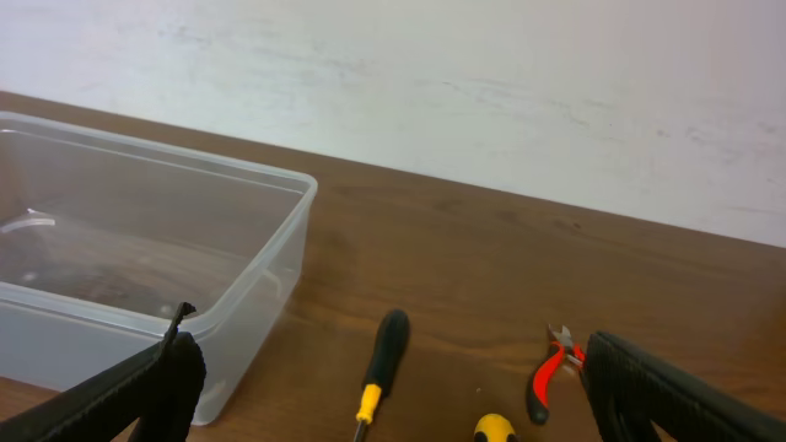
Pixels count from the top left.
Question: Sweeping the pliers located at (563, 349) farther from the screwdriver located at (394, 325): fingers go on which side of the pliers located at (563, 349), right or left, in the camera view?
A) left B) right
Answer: A)

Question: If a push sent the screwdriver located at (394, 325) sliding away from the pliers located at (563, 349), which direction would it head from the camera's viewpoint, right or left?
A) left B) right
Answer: A)

